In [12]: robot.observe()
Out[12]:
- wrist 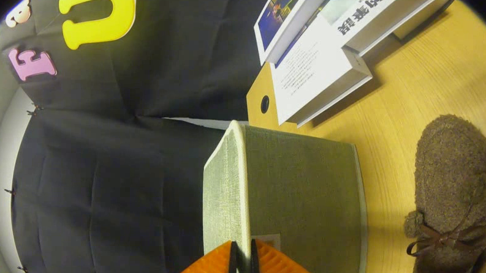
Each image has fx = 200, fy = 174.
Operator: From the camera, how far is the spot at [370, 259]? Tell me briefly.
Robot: About 15.8 centimeters.
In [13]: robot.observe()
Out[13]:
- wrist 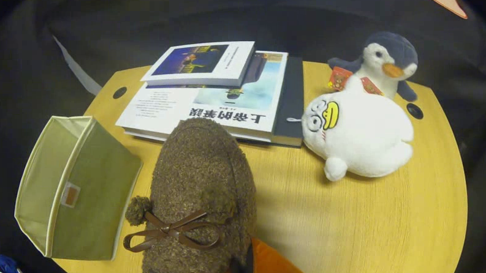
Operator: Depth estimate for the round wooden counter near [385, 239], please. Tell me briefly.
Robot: 22.5 centimeters.
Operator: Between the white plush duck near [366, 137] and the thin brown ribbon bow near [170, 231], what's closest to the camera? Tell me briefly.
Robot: The thin brown ribbon bow.
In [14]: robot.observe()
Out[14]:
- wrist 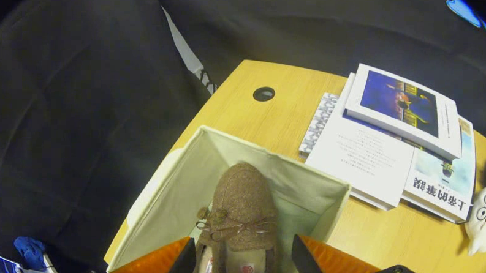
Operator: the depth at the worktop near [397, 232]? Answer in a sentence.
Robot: That's 22.1 centimeters.
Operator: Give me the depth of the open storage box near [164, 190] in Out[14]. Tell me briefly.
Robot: 21.4 centimeters from the camera.
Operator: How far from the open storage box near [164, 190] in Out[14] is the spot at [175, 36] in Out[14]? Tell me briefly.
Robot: Approximately 65.0 centimeters.
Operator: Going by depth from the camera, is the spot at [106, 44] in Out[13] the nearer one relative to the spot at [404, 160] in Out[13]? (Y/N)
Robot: N
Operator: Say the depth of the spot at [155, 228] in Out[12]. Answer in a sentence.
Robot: The depth is 65.7 centimeters.
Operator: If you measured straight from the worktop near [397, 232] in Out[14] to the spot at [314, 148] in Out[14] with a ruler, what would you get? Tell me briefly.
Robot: roughly 23.7 centimeters
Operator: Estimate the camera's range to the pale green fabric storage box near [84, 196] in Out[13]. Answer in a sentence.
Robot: The camera is 22.8 centimeters from the pale green fabric storage box near [84, 196] in Out[13].
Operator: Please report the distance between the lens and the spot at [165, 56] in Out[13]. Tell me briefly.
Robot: Approximately 43.8 centimeters.
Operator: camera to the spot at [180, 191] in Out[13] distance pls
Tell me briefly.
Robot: 11.2 centimeters.
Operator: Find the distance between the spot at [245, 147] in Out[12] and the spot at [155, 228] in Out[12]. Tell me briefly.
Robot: Looks like 73.1 centimeters.
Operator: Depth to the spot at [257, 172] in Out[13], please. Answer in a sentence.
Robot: Its depth is about 34.2 centimeters.
